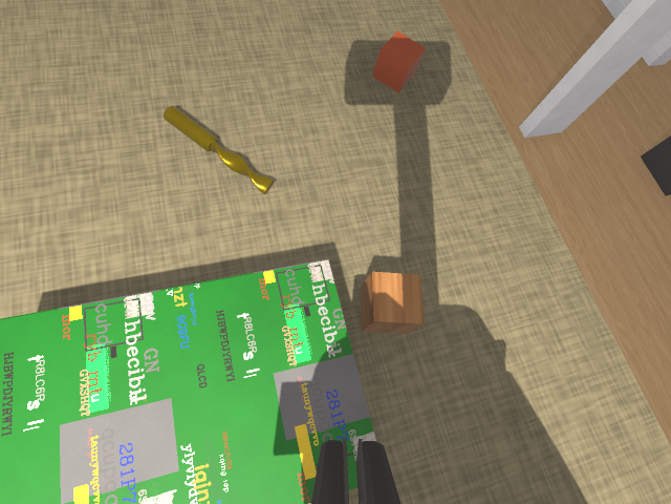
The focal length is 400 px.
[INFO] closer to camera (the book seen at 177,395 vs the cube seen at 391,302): the book
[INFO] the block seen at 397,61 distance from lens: 32 centimetres
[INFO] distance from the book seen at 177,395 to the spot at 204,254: 10 centimetres
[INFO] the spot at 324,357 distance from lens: 21 centimetres
